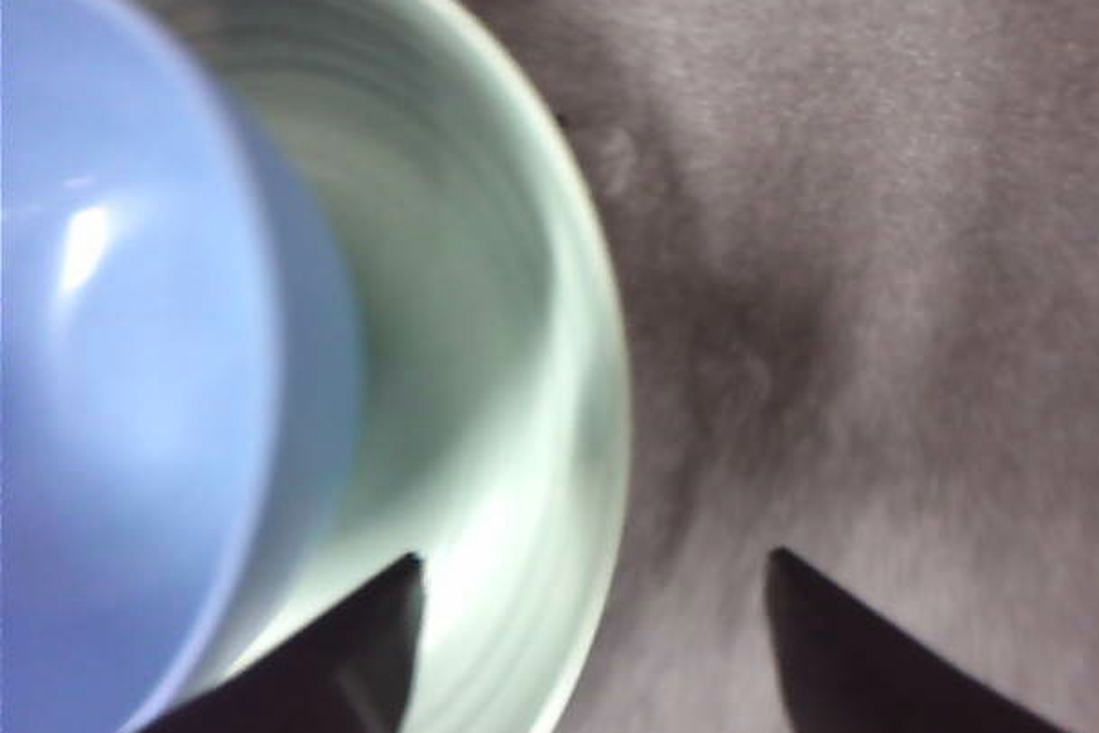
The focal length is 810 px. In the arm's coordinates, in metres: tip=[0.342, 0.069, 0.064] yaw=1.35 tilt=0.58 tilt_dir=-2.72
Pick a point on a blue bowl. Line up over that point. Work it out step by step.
Blue bowl: at (183, 385)
Spot straight below the gripper: (671, 548)
Gap right in the image ~ -0.118 m
Gap up in the image ~ 0.033 m
Image right, in the arm's axes = (cos(yaw), sin(yaw)) = (cos(1.35), sin(1.35)) = (0.219, 0.976)
Image up, in the arm's axes = (-sin(yaw), cos(yaw)) = (-0.976, 0.219)
Move = gap right * image right + gap up * image up = -0.118 * (0.219, 0.976) + 0.033 * (-0.976, 0.219) = (-0.058, -0.108) m
New position = tip + move = (0.342, 0.069) + (-0.058, -0.108) = (0.284, -0.039) m
Length of the move = sqrt((-0.058)**2 + (-0.108)**2) = 0.123 m
Already lined up (within 0.02 m)? 0.123 >= 0.02, so no
